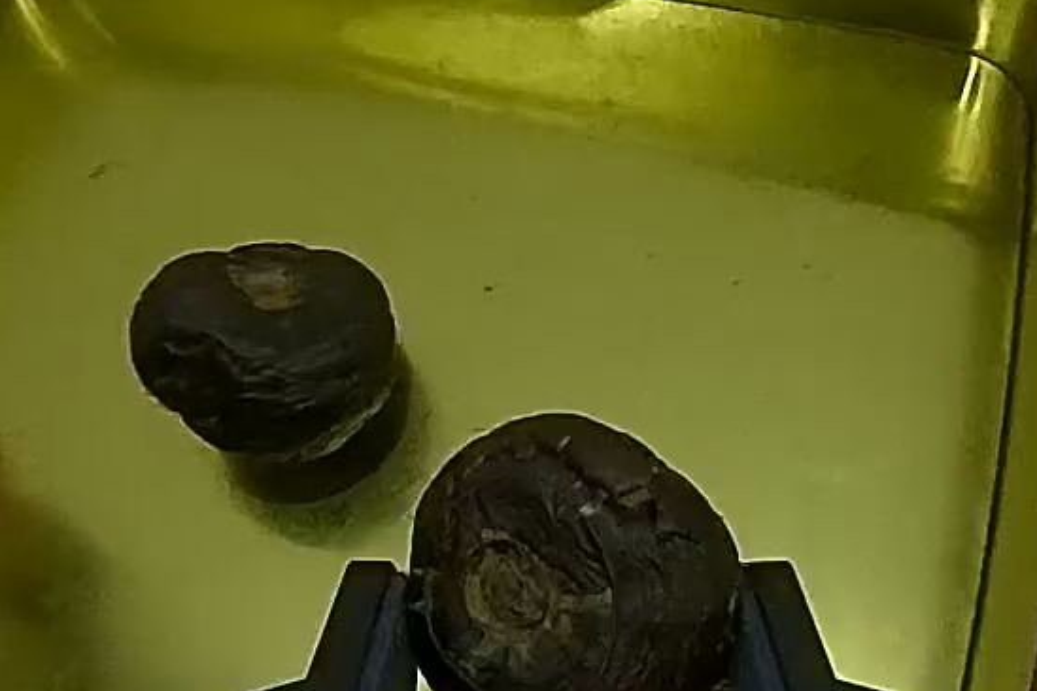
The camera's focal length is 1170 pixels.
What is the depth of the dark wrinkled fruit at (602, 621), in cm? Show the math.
Physical span ≈ 3.1 cm
Edges: (420, 612), (737, 628)
Span in pixels = sqrt((737 - 420)^2 + (628 - 612)^2) = 317 px
Distance = focal length * physical span / span in pixels = 1170 * 3.1 / 317 = 11.4 cm
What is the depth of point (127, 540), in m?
0.175
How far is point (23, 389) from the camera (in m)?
0.191
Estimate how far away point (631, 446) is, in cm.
11.5
